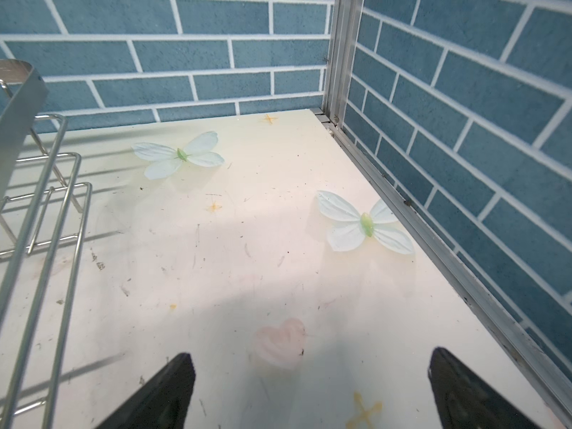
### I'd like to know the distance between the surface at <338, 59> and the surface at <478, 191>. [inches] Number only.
11.9

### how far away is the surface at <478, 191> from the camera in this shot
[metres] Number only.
0.236

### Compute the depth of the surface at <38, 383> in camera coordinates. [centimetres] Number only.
15.6

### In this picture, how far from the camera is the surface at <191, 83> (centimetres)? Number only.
39.1

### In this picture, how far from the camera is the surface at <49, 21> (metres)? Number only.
0.313

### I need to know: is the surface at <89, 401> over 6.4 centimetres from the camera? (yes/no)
Yes.

